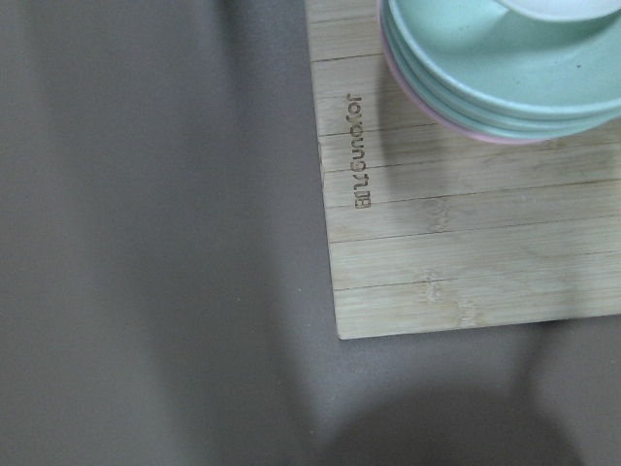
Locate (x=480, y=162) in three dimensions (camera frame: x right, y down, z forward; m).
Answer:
(0.105, -0.043, 0.278)

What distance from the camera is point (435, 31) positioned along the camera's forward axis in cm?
21.1

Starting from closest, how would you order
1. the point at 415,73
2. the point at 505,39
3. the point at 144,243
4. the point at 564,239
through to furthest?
the point at 415,73
the point at 505,39
the point at 564,239
the point at 144,243

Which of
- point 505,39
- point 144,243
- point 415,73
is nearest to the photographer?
point 415,73

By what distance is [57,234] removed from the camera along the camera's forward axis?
307 millimetres

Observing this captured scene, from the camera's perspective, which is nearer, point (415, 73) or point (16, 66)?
point (415, 73)

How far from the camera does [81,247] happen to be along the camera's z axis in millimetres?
307

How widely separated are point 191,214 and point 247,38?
121 mm

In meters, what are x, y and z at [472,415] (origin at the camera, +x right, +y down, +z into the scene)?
(0.111, 0.127, 0.311)

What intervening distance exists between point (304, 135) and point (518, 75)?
0.133m

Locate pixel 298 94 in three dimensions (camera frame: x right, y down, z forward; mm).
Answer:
(-9, -89, 293)

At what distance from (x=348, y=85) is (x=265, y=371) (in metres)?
0.198

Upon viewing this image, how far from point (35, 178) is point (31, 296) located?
82 mm

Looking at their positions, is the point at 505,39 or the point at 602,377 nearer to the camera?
the point at 505,39

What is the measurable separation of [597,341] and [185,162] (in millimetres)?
303

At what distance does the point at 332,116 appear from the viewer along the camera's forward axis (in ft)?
0.912

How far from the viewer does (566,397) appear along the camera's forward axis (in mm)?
308

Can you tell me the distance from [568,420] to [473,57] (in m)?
0.255

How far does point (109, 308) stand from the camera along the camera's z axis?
31.1 cm

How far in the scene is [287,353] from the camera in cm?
31.1

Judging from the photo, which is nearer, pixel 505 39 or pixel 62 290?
pixel 505 39

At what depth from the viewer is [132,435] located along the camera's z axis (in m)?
0.320

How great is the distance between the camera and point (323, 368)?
31.1cm
